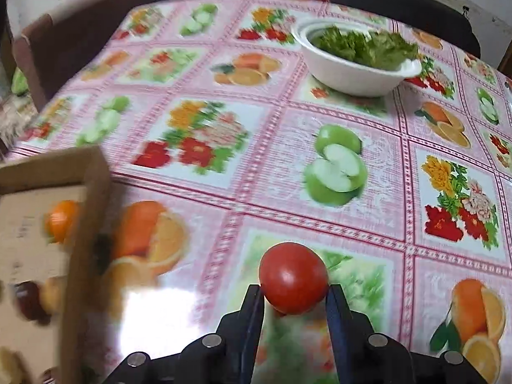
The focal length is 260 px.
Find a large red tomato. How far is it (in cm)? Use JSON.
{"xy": [291, 273], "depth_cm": 11.0}
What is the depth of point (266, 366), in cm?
12.3
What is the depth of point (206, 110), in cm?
21.5
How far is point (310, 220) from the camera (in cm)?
17.0
